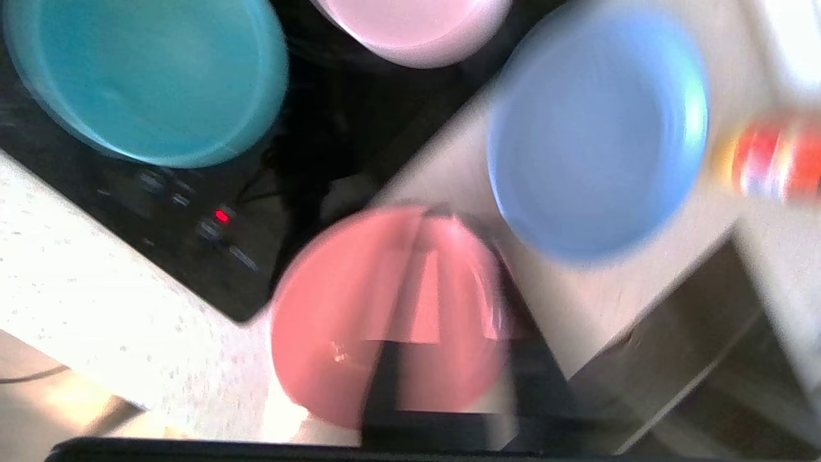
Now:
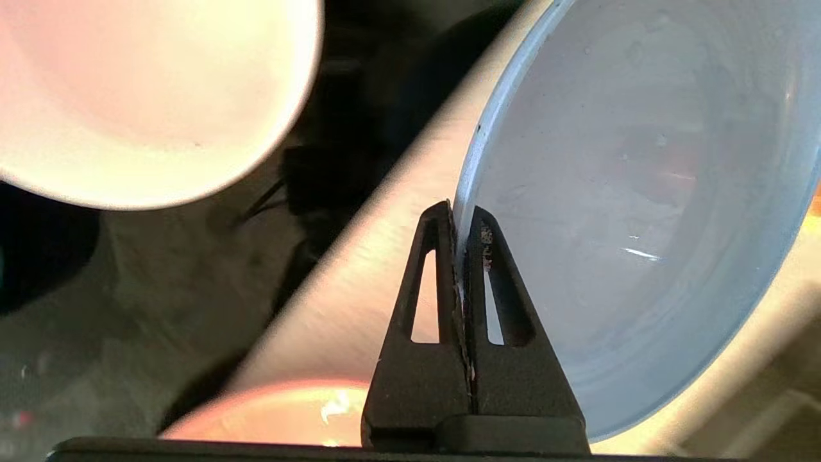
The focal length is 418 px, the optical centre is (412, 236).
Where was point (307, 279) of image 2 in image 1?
[411, 156]
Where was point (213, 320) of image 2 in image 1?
[344, 175]
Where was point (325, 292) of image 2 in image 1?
[422, 167]
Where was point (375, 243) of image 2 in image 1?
[459, 139]
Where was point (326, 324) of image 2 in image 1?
[419, 190]
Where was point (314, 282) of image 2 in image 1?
[416, 159]
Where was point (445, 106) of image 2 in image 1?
[515, 56]
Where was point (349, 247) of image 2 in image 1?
[442, 138]
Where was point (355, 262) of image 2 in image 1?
[444, 150]
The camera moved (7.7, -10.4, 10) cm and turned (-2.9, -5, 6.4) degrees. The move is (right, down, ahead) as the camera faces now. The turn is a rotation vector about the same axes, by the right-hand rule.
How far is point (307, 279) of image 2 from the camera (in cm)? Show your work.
In image 1: (411, 156)
Lens distortion: small
Without the rotation = (411, 156) rotated by (2.9, 5, -6.4) degrees = (437, 132)
Parallax in y = 132 - 279 = -147 px
Pixels from centre = 132 - 236 = -104 px
Depth = (focal length · move down - pixels from centre · move ahead) / parallax = (418 · (-10.4) - (-104) · 10) / (-147) = (-4347.2 - (-1040)) / (-147) = -3307.2 / (-147) = 22.5 cm
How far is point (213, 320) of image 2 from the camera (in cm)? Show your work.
In image 1: (344, 175)
Lens distortion: small
Without the rotation = (344, 175) rotated by (2.9, 5, -6.4) degrees = (373, 160)
Parallax in x = 373 - 213 = 160 px
Pixels from centre = 373 - 412 = -39 px
Depth = (focal length · move right - pixels from centre · move ahead) / parallax = (418 · 7.7 - (-39) · 10) / 160 = (3218.6 - (-390)) / 160 = 3608.6 / 160 = 22.6 cm
